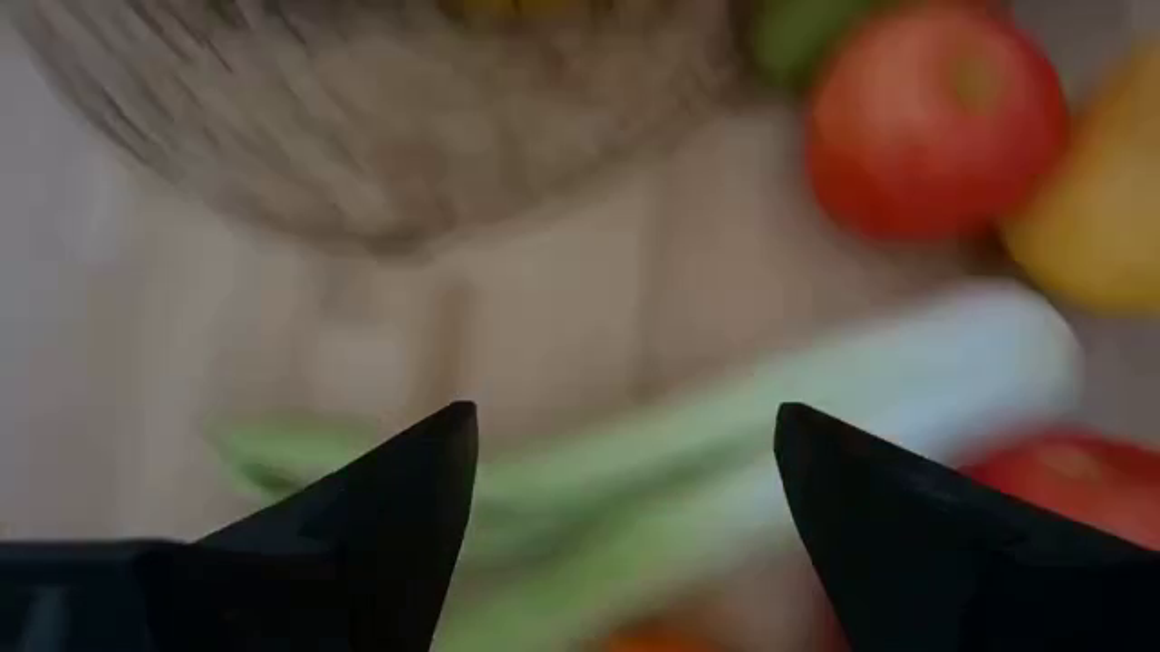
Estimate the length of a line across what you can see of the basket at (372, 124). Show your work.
Physical size: about 25.6 cm
Edge pixels: (96, 125), (689, 125)
Apparent size = 689 - 96 = 593 px
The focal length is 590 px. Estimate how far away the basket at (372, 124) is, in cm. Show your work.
Depth = focal length * physical size / apparent size = 590 * 25.6 / 593 = 25.5 cm
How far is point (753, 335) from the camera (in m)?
0.234
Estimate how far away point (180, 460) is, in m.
0.237
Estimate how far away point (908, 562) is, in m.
0.071
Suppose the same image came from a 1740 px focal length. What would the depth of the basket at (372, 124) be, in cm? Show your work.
Depth = focal length * physical size / apparent size = 1740 * 25.6 / 593 = 75.1 cm
